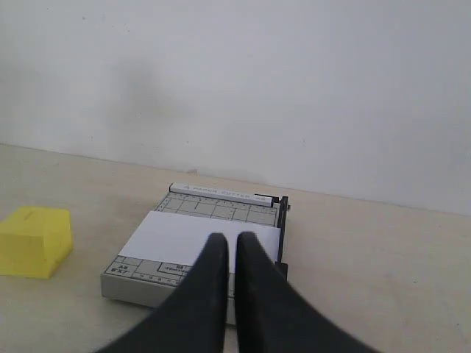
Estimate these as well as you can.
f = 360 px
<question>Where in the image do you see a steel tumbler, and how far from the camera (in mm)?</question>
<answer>can't see any steel tumbler</answer>
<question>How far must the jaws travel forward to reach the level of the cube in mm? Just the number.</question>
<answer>258</answer>
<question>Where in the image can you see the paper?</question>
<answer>(185,237)</answer>
